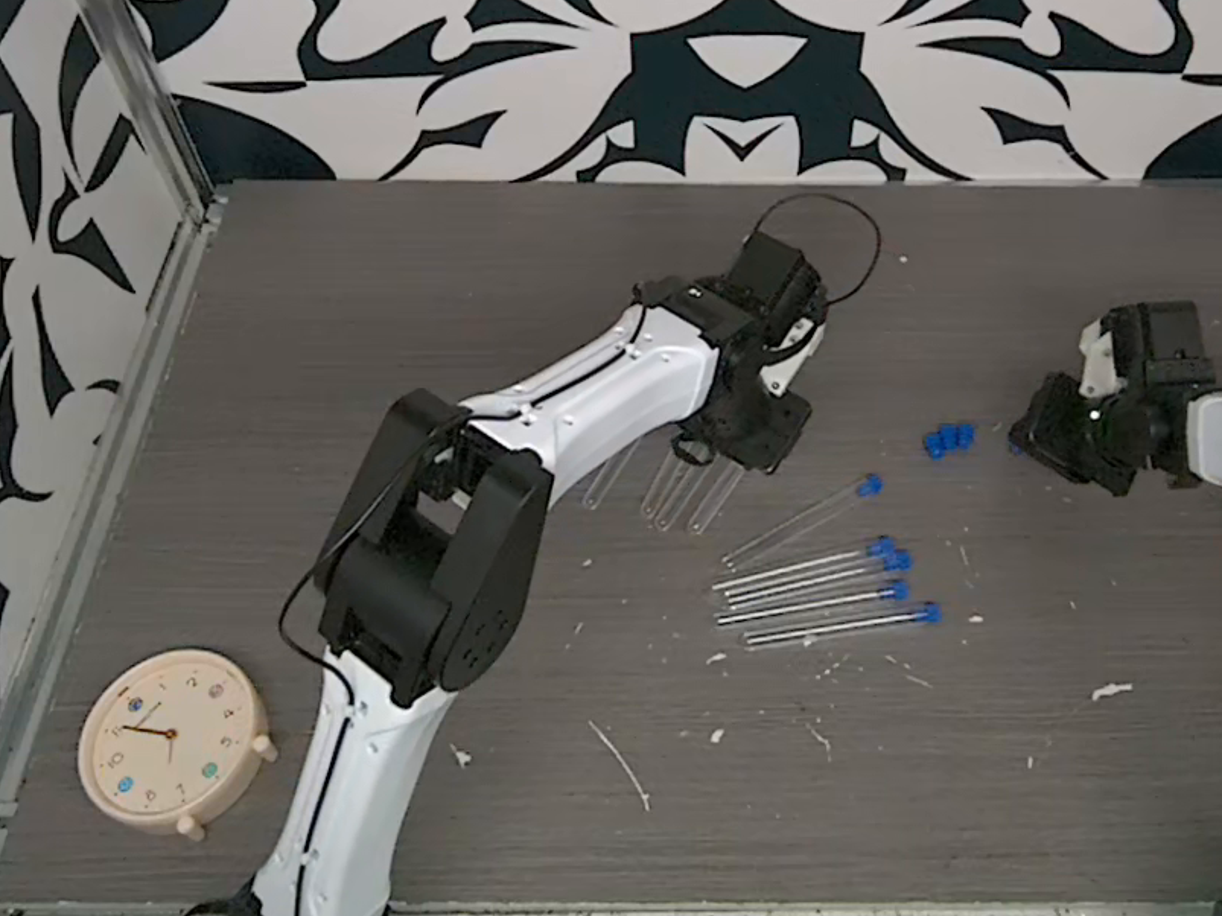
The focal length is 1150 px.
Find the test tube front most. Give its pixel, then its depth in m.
(927, 615), 0.923 m
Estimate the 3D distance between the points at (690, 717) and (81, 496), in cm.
60.6
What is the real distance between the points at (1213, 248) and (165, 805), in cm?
109.7
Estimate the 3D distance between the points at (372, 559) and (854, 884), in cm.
45.1
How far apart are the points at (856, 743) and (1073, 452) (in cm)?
28.2
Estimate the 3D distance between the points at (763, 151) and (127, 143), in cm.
65.8
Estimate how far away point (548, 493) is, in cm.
55.9
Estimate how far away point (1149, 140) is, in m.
1.254
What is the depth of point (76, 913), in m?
0.816
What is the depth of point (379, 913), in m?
0.666
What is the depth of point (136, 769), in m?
0.827
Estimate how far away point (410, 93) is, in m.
1.190
